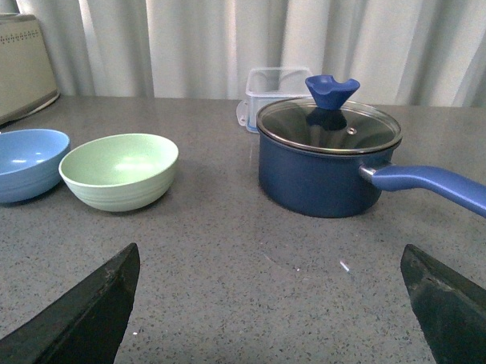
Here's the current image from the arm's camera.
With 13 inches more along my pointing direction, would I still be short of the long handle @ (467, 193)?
No
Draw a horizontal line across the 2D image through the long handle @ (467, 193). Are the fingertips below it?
Yes.
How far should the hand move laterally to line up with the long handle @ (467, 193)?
6.7 inches to the right.
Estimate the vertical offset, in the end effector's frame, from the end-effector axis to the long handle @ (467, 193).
2.4 inches down.
